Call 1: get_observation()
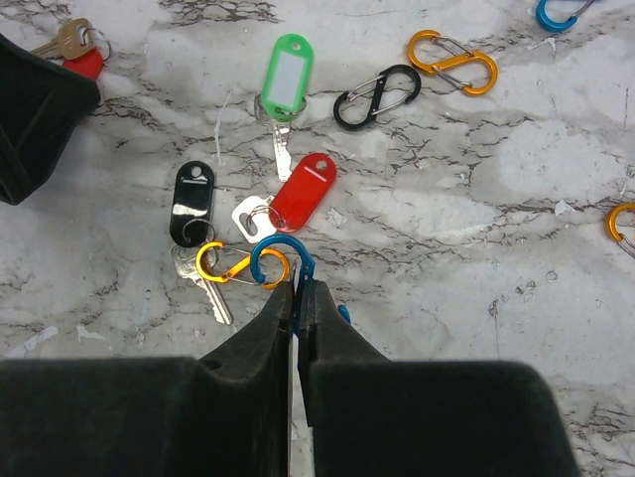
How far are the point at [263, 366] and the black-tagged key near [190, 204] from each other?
16.5 cm
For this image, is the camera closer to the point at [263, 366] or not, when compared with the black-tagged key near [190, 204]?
yes
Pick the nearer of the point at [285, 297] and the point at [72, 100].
the point at [285, 297]
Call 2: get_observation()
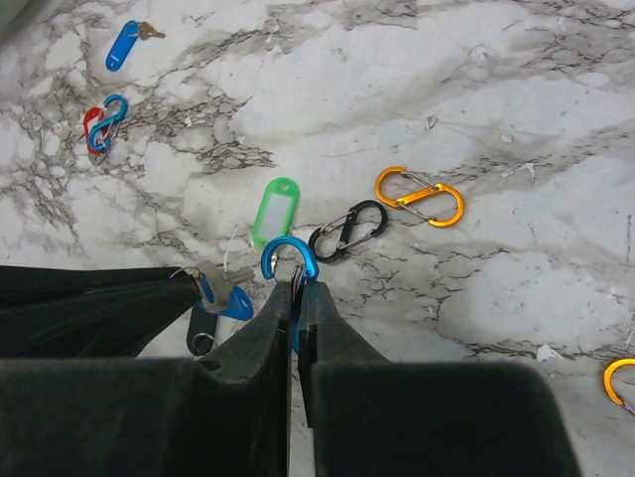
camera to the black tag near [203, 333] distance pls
26.0 cm
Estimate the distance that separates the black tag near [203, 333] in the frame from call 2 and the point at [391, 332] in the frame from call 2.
12.6 cm
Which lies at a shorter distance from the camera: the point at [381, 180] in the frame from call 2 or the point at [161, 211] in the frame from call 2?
the point at [381, 180] in the frame from call 2
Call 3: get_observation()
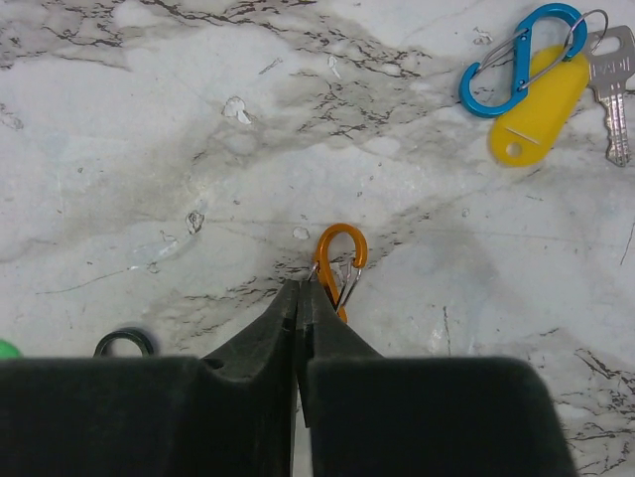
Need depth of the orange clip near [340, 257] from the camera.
15.6 cm
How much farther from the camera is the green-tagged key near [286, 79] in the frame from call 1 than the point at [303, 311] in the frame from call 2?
10.3 cm
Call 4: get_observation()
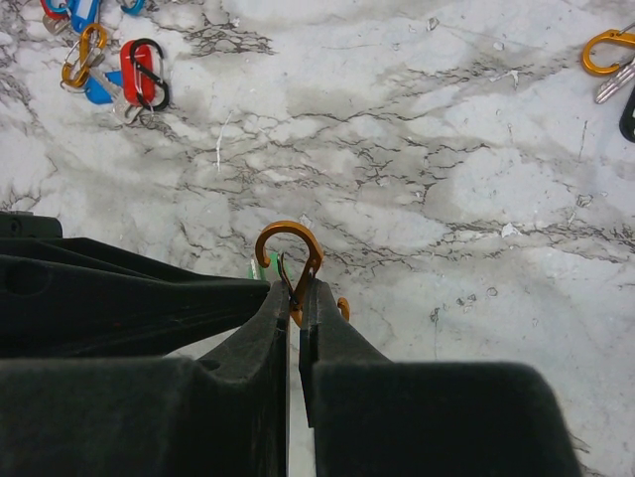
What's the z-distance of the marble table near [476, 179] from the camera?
23.1 cm
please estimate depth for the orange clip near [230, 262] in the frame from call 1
21.9 cm
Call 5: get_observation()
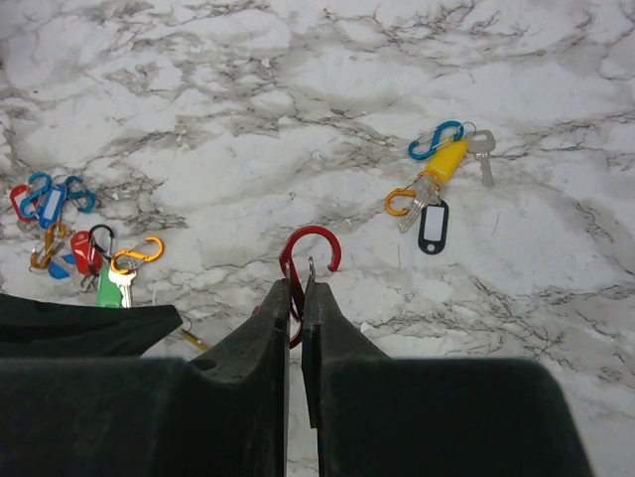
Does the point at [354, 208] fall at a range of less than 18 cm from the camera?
no
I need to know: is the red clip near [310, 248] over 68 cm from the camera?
no
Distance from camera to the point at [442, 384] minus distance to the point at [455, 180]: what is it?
-30.3 cm
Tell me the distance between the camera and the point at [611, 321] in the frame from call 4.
21.5 cm
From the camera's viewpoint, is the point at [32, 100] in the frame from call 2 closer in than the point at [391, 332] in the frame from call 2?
no
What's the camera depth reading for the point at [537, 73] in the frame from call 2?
20.1 cm
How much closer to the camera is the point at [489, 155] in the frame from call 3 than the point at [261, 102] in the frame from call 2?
12.0 cm
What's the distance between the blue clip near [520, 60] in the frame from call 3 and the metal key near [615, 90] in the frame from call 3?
4.4 cm
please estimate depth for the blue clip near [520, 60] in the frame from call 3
14.2 cm
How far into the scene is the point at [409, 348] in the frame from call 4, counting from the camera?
24.1 cm
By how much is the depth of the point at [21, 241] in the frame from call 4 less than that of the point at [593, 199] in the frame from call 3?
3.8 cm
